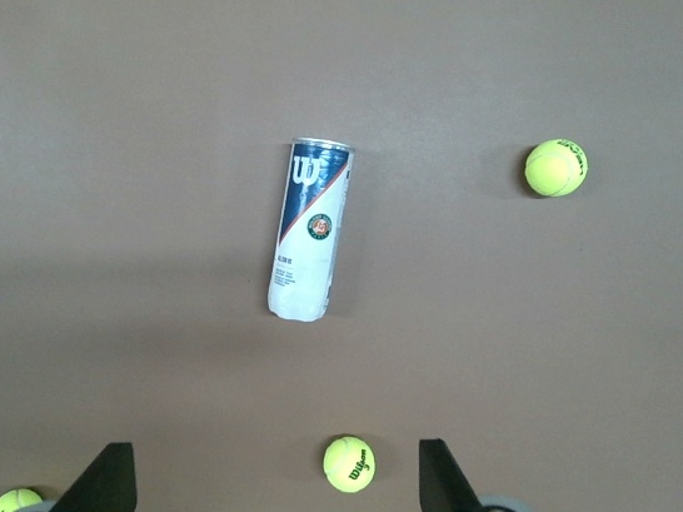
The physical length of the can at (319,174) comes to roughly 21 centimetres.
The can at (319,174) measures 7 centimetres across.
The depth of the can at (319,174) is 54 centimetres.
